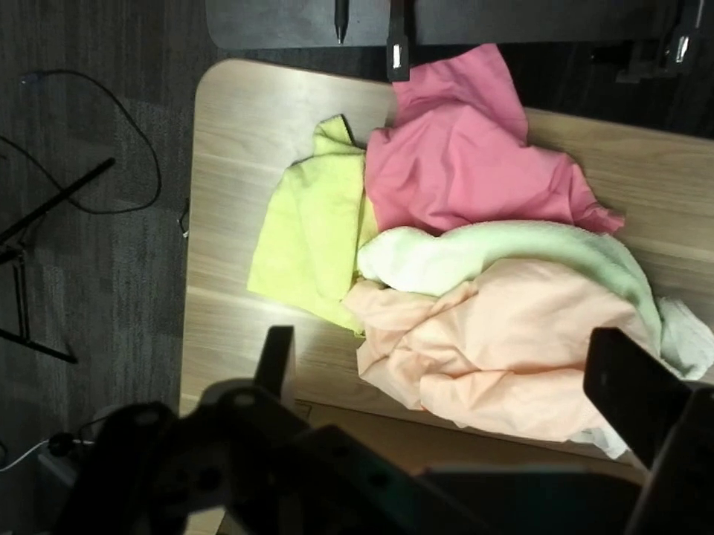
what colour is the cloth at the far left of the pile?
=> it's a bright yellow-green.
From the pale green-cream cloth at column 516, row 238, how far is the spot at column 382, row 438? Reply in plain English.
=> About 305 mm, straight-line.
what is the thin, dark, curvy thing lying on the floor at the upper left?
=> it looks like a cable.
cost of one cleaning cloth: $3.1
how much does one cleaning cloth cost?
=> one cleaning cloth costs $3.1.
At what distance from the camera does the spot at column 382, row 438 appear? Reply in plain English.
=> Somewhere near 679 mm.
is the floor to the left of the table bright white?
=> no, it's dark grey
depth of the pale green-cream cloth at column 516, row 238
Reply in plain English.
=> Approximately 545 mm.
